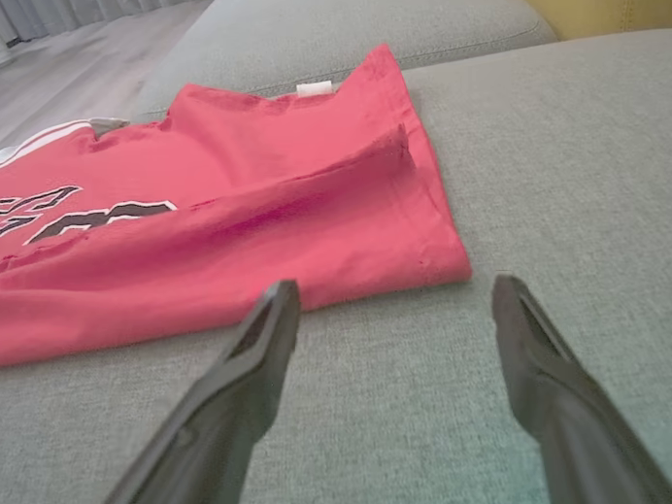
Question: What distance separates point (44, 446) from point (59, 282) (inches)?
Answer: 2.8 inches.

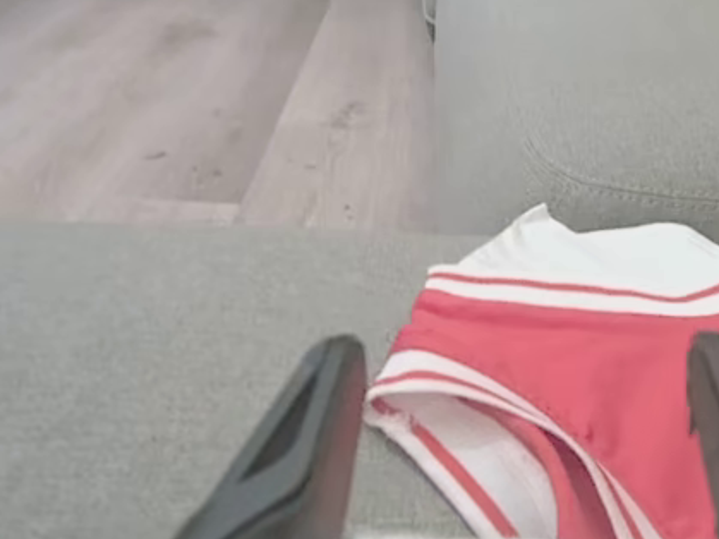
Question: What distance separates point (211, 143) from point (163, 35) (inches)?
Answer: 23.4 inches.

